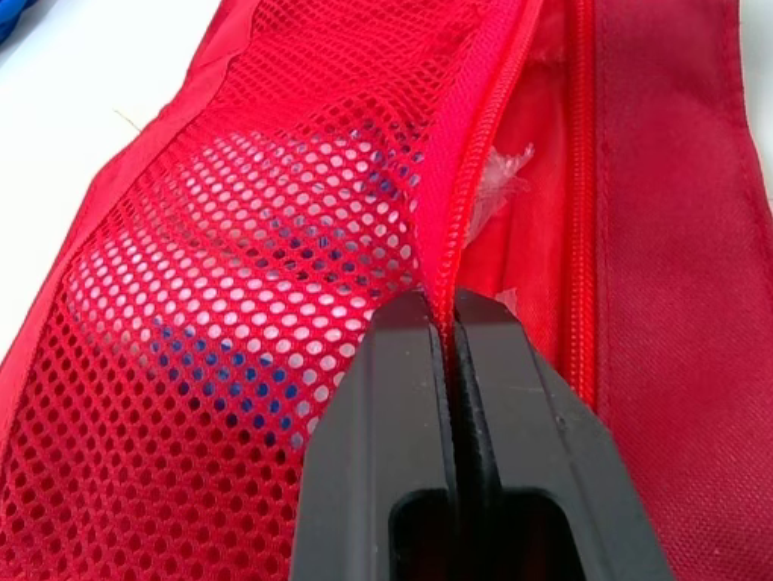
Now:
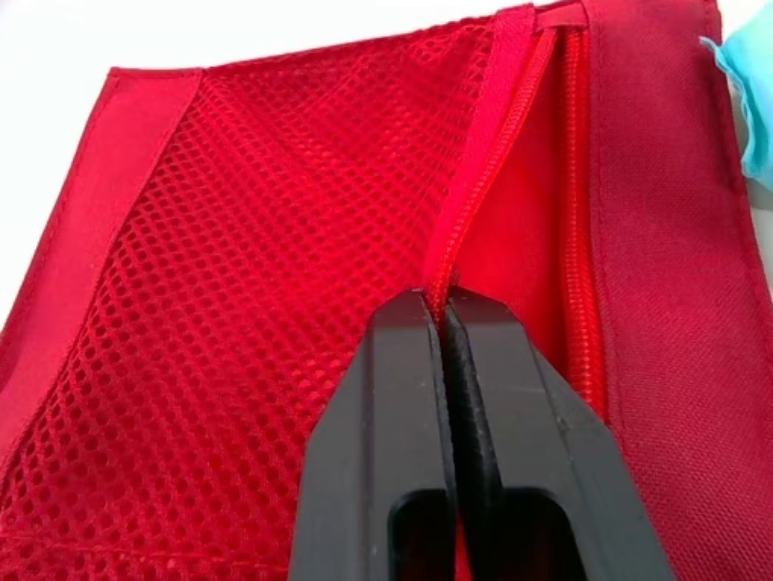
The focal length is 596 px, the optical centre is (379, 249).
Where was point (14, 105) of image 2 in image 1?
[140, 25]
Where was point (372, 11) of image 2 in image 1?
out of view
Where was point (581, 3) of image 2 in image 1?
out of view
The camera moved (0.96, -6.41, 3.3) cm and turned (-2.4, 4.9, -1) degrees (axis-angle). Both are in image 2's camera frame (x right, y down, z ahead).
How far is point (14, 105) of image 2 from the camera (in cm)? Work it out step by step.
In image 1: (140, 25)
Lens distortion: small
Corrected for the turn = (140, 25) rotated by (2.4, -4.9, 1) degrees = (78, -18)
Parallax in y = -18 - 105 = -123 px
Pixels from centre = -18 - 249 = -267 px
Depth = (focal length * move down - pixels from centre * move ahead) / parallax = (596 * (-6.41) - (-267) * 3.3) / (-123) = (-3820.36 - (-881.1)) / (-123) = -2939.26 / (-123) = 23.9 cm
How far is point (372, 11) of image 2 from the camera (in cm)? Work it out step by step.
In image 1: out of view, so can't triangulate
Depth by eye ~ 20.4 cm
